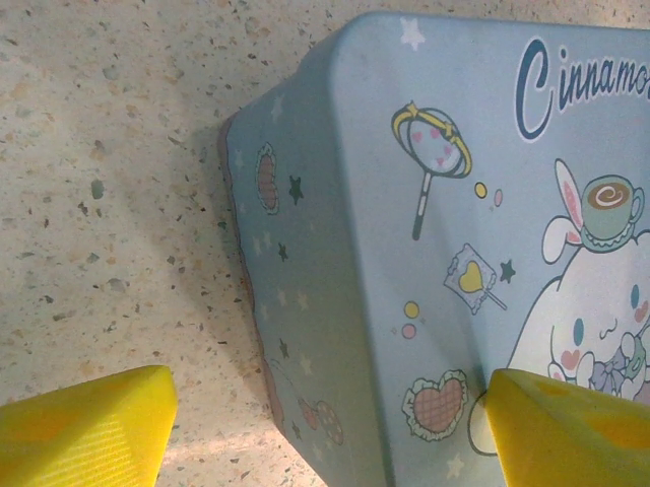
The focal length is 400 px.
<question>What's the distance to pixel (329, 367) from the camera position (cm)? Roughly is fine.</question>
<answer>9 centimeters or so.</answer>
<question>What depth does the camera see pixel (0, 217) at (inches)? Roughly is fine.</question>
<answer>4 inches from the camera.</answer>
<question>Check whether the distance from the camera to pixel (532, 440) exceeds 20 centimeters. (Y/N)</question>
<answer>N</answer>
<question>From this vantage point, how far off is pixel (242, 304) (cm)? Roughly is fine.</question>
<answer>That's 14 centimeters.</answer>
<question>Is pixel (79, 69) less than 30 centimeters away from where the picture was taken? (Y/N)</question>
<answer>Y</answer>
